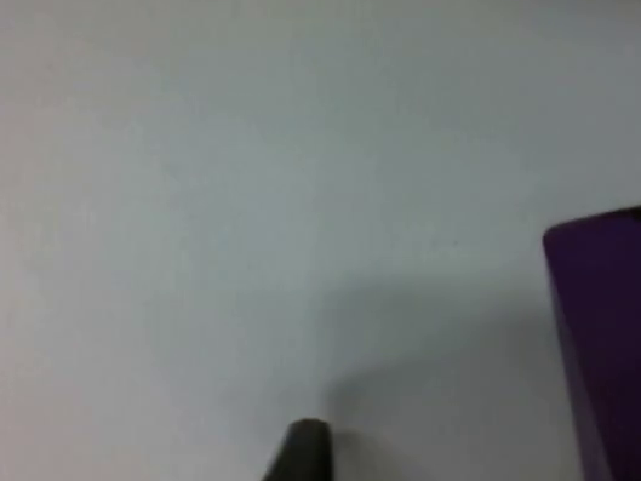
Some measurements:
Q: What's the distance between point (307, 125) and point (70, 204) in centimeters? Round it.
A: Going straight from point (307, 125) to point (70, 204) covers 4 cm.
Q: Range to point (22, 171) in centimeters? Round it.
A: The distance from the camera to point (22, 171) is 12 cm.
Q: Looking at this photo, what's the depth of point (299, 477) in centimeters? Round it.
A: From the lens, point (299, 477) is about 9 cm away.
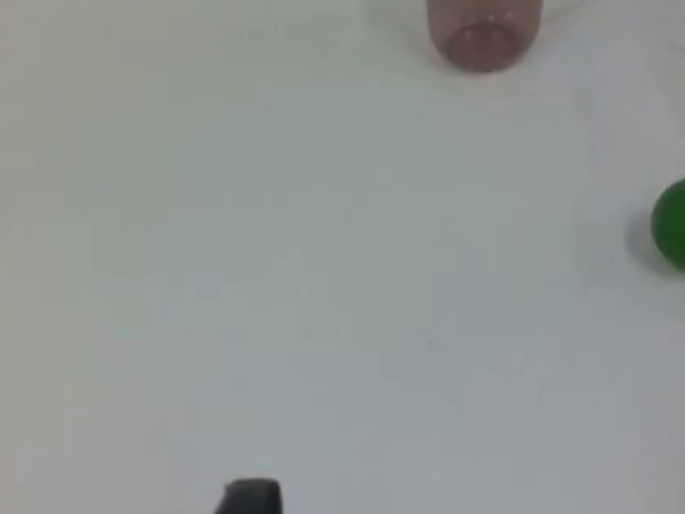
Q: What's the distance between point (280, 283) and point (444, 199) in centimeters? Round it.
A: Going straight from point (280, 283) to point (444, 199) covers 10 cm.
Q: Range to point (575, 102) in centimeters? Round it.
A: The distance from the camera to point (575, 102) is 57 cm.
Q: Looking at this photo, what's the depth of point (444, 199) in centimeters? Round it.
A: From the lens, point (444, 199) is about 53 cm away.
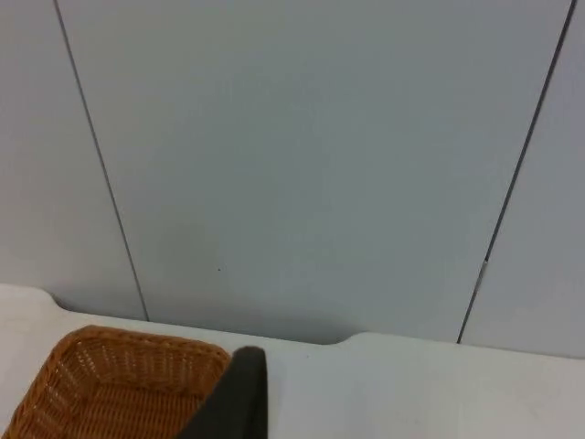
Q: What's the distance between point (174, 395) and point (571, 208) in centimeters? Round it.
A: Going straight from point (174, 395) to point (571, 208) covers 45 cm.
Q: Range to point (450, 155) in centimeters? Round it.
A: The distance from the camera to point (450, 155) is 50 cm.
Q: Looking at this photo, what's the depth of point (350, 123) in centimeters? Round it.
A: From the lens, point (350, 123) is about 49 cm away.
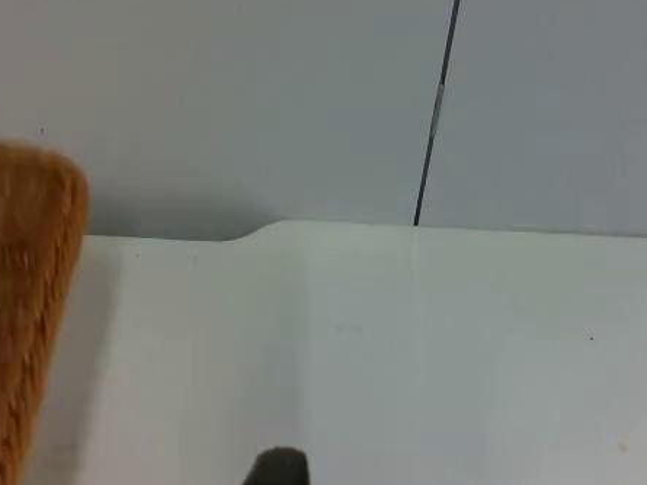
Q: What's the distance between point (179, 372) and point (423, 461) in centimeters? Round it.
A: Going straight from point (179, 372) to point (423, 461) covers 18 cm.
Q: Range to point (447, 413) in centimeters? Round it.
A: The distance from the camera to point (447, 413) is 61 cm.
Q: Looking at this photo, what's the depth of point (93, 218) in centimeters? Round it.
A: From the lens, point (93, 218) is about 75 cm away.
